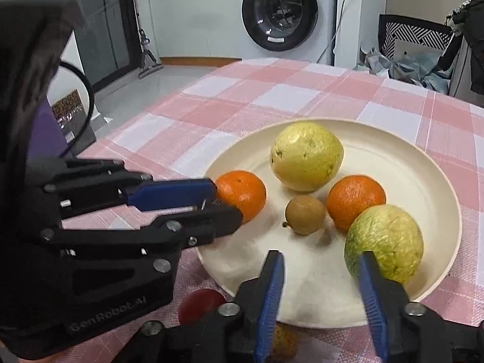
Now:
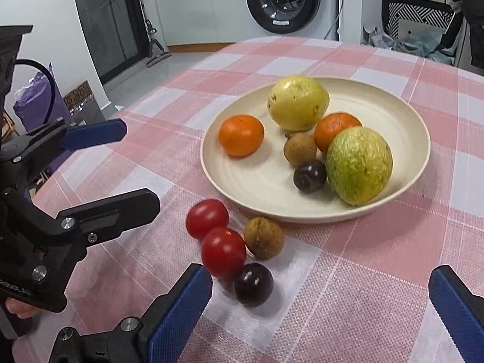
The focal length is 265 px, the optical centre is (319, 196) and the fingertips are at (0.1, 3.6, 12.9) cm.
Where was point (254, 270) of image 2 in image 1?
out of view
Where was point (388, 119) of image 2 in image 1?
[408, 175]
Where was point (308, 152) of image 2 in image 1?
[316, 219]
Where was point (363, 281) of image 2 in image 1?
out of view
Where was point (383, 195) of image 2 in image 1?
[412, 289]
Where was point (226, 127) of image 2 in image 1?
[221, 188]
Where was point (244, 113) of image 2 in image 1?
[241, 166]
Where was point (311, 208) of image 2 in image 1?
[326, 298]
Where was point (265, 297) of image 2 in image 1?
out of view
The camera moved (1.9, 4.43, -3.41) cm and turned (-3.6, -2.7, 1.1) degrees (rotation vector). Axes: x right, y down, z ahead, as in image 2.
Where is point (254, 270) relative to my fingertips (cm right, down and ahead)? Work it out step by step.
Same point in image 1: out of view, so can't triangulate
Depth ≈ 14.2 cm
Right of the camera ≈ -3.7 cm
Down from the camera ≈ 4.1 cm
Offset = (right, down, depth) − fingertips = (-3.7, 4.1, 14.2) − (0.1, 3.6, 12.9) = (-3.8, 0.5, 1.3) cm
Would closing now pinch that exact spot? maybe
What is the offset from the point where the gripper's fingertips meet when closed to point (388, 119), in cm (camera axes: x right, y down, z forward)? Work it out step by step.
Same point in image 1: (408, 175)
Lens distortion: too large to triangulate
Depth ≈ 25.4 cm
Right of the camera ≈ 7.0 cm
Down from the camera ≈ -7.8 cm
Offset = (right, down, depth) − fingertips = (7.0, -7.8, 25.4) − (0.1, 3.6, 12.9) = (6.9, -11.4, 12.5) cm
Would closing now pinch that exact spot? no
